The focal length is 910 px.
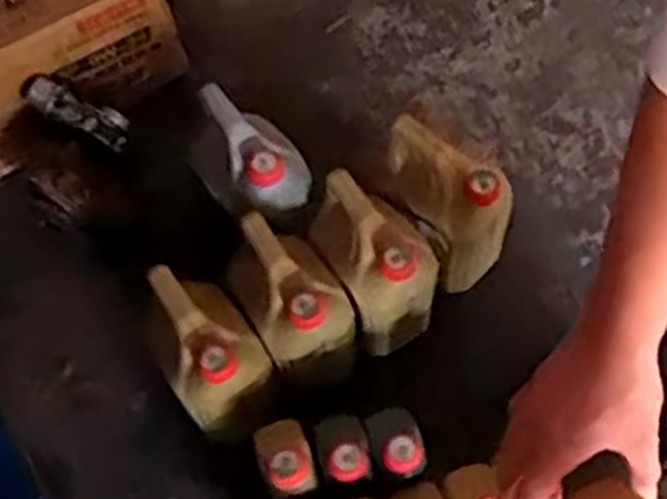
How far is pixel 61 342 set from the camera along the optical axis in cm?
137.7

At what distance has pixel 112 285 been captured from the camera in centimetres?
144.3

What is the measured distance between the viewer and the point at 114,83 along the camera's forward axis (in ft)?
4.881

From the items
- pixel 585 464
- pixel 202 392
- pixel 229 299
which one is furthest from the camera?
pixel 229 299

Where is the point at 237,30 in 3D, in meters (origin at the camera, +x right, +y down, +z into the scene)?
(-0.167, -0.384, 1.611)

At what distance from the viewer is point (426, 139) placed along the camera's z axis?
1.177m

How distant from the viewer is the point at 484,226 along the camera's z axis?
120.7cm

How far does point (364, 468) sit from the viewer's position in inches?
42.28

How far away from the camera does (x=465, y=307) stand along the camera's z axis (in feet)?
4.440

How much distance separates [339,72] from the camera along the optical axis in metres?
1.622

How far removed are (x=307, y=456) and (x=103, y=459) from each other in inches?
14.44

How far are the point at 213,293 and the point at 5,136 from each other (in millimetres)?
490

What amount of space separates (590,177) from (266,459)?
28.08 inches

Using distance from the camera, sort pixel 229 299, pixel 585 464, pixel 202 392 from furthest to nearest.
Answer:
1. pixel 229 299
2. pixel 202 392
3. pixel 585 464

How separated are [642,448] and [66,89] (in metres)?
1.094

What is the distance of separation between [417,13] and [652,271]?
1.192 meters

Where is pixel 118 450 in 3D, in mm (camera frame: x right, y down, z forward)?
(-309, 290, 1329)

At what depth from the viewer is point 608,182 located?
1450 mm

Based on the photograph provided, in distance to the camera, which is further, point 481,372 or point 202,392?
point 481,372

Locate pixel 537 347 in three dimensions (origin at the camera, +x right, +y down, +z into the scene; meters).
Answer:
(0.292, 0.140, 1.286)

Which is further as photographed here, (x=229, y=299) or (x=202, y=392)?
(x=229, y=299)
